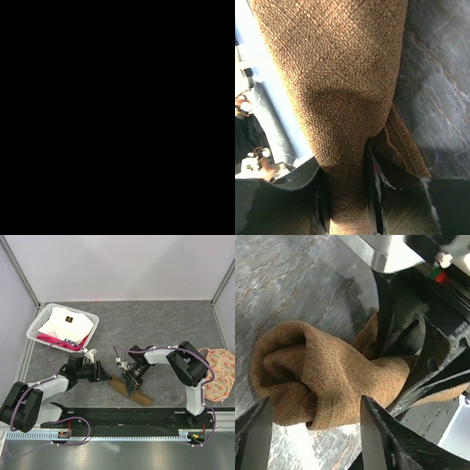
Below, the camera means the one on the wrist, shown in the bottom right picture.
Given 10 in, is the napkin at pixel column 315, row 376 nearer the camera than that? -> Yes
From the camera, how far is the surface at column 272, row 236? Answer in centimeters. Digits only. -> 17.2
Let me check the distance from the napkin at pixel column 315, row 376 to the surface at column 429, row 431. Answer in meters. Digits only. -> 0.300
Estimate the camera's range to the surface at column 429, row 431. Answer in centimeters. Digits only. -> 42.0
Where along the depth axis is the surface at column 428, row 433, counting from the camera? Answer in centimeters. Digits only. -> 41.8
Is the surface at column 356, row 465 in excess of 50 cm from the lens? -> No
